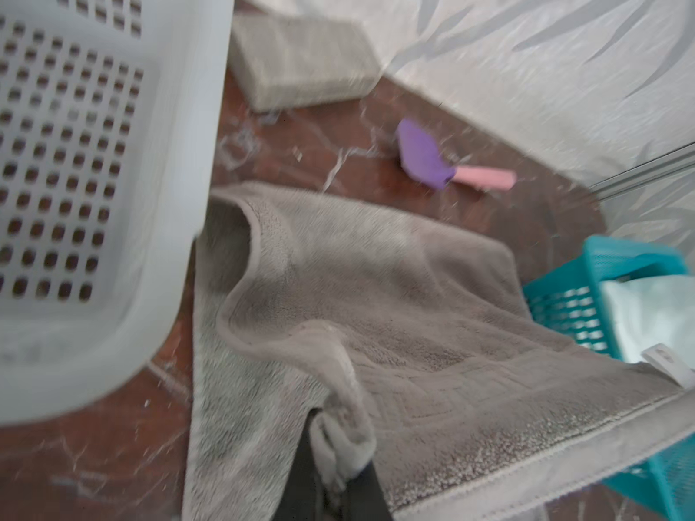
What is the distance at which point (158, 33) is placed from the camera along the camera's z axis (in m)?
0.220

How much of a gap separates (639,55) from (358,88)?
0.416 metres

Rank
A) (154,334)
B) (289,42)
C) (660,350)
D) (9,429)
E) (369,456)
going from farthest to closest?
1. (289,42)
2. (660,350)
3. (9,429)
4. (154,334)
5. (369,456)

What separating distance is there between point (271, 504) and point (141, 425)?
97mm

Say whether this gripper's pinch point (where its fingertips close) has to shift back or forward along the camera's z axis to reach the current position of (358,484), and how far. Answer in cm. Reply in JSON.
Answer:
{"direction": "back", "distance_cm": 3.0}

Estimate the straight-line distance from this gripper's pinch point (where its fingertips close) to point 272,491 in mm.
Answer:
146

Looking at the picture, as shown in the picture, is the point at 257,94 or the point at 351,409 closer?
the point at 351,409

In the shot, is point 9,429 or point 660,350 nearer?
point 9,429

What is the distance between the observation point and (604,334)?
11.81 inches

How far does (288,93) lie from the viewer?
26.9cm

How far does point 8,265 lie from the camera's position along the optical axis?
0.157 meters

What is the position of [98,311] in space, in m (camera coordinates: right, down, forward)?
(-0.154, 0.030, 0.174)

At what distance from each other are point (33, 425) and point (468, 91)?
57.5cm

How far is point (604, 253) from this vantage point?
33.5cm

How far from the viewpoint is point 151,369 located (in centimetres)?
18.1

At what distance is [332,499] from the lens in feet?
0.215

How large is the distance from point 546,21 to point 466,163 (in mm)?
176

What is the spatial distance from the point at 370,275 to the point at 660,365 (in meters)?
0.206

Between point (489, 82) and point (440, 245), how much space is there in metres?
0.284

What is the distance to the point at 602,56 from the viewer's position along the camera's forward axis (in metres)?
0.423

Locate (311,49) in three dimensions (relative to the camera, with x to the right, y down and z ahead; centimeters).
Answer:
(-3.5, -19.0, 28.0)

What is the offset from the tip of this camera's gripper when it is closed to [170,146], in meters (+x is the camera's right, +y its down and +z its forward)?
(-0.071, -0.096, 0.028)

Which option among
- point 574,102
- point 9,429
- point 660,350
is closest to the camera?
point 9,429

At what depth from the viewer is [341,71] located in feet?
0.967

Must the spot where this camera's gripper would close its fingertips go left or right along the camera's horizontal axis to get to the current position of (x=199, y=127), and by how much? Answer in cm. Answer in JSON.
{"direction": "left", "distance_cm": 6.2}

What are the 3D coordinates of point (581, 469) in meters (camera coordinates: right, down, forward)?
(0.112, 0.094, 0.145)
